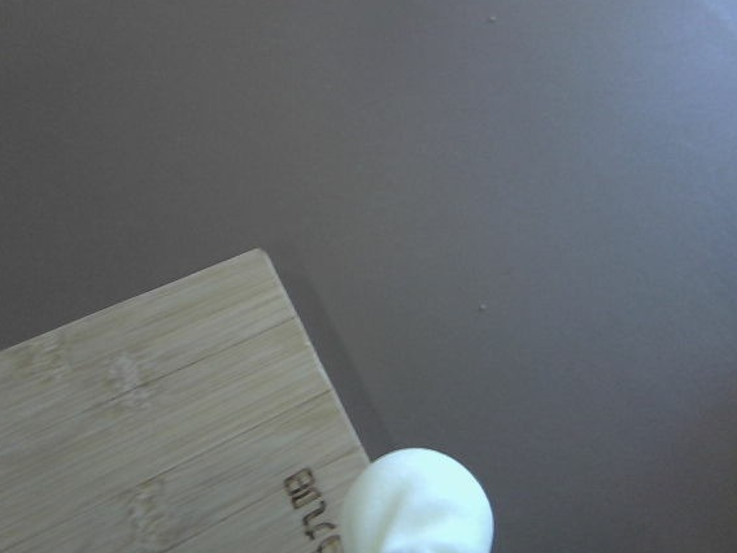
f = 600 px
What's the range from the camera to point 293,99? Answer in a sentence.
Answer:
The image puts point 293,99 at a depth of 297 mm.
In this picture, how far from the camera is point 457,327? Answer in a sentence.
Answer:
Along the camera's viewing axis, point 457,327 is 257 mm out.
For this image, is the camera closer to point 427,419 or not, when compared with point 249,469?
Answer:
nope
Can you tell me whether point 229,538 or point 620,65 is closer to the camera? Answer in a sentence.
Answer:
Out of point 229,538 and point 620,65, closest to the camera is point 229,538.
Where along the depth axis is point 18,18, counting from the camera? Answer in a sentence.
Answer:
From the lens, point 18,18 is about 296 mm away.
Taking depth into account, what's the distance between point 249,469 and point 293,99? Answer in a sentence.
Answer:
distance from point 249,469 to point 293,99 is roughly 179 mm
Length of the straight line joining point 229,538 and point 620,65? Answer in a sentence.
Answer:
Point 229,538 and point 620,65 are 310 mm apart.
